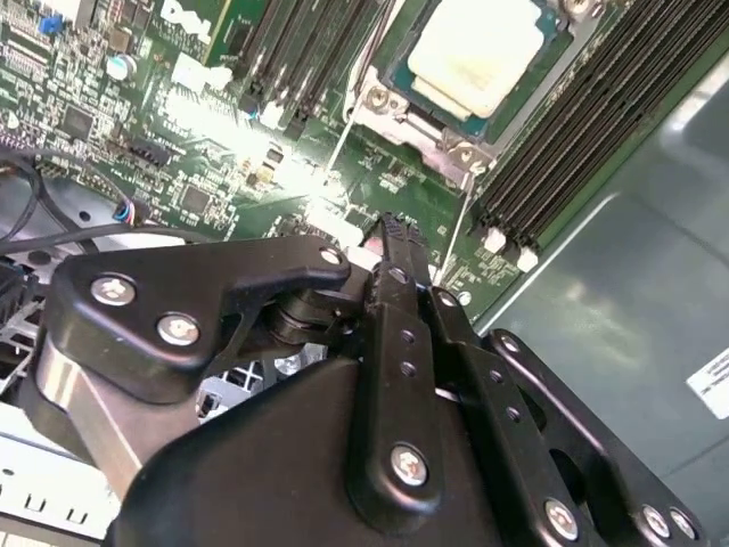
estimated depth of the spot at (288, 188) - 214 mm
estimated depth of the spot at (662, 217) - 178 mm
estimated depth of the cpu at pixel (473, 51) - 176 mm
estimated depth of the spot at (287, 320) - 108 mm
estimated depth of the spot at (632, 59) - 184 mm
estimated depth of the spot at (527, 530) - 63 mm
